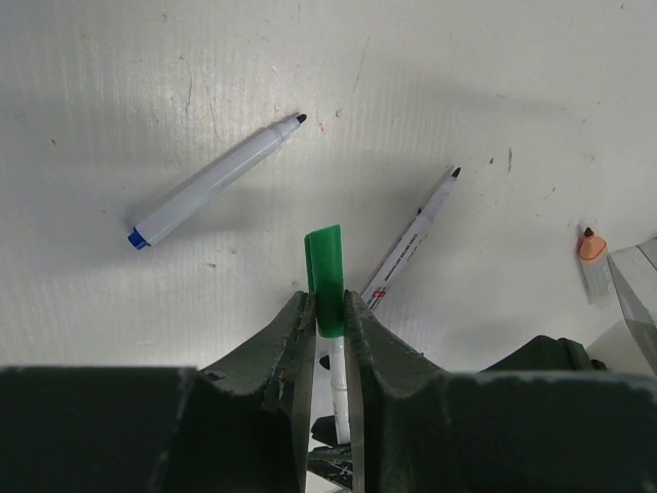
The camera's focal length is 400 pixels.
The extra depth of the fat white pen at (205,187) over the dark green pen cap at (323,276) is 2.9 centimeters.
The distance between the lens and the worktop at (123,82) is 14.0 centimeters.
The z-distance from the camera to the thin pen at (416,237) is 22.3 centimeters.
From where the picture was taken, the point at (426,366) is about 8.0 centimeters away.
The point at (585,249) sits 31.4 centimeters from the camera.
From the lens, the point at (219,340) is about 19.6 centimeters away.
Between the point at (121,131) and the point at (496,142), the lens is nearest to the point at (121,131).
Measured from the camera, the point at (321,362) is 22.7 centimeters away.
